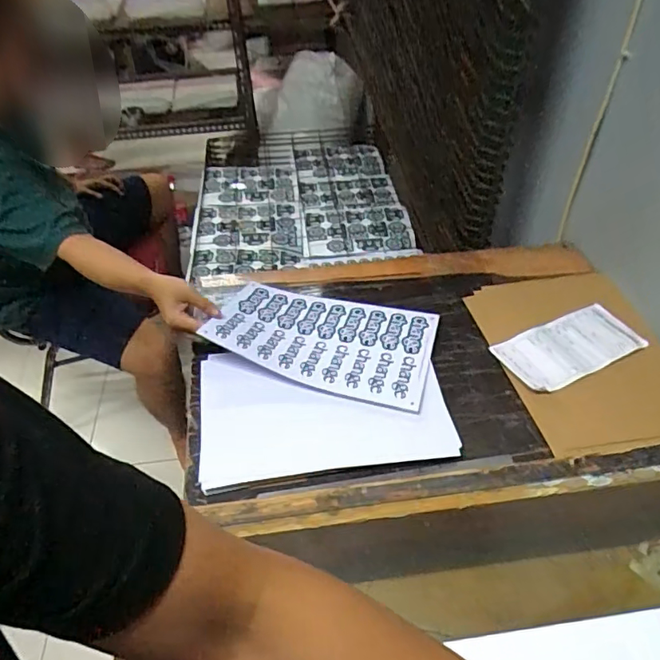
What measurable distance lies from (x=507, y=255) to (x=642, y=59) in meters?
0.357

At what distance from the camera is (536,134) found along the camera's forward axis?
1082 mm

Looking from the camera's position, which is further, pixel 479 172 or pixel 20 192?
pixel 479 172

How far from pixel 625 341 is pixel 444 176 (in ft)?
1.905

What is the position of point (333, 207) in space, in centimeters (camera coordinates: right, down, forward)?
(1.3, -40.6, 179.2)

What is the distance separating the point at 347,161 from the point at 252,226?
2.009ft

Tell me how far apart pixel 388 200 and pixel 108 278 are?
1.142 m

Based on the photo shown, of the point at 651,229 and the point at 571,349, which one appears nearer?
the point at 571,349

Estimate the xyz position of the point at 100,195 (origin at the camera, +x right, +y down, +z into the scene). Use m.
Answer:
(-0.681, -0.399, 1.590)

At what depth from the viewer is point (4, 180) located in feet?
3.068

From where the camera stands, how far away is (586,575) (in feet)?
1.850

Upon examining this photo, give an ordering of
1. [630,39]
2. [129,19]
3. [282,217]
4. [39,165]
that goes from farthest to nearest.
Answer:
[129,19]
[282,217]
[39,165]
[630,39]

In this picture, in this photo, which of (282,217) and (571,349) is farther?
(282,217)

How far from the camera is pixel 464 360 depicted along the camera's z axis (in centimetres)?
82.5

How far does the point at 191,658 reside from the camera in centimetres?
25.6

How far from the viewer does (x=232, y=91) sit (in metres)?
2.466

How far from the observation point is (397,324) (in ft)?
2.859

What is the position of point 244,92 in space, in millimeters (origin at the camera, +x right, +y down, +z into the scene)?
(-421, -1173, 2668)

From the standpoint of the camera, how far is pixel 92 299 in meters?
1.211

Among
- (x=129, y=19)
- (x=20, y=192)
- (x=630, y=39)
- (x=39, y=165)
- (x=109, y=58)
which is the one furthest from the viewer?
(x=129, y=19)

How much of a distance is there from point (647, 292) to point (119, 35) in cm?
218.4

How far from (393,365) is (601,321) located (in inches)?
13.96

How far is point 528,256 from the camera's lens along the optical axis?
3.326ft
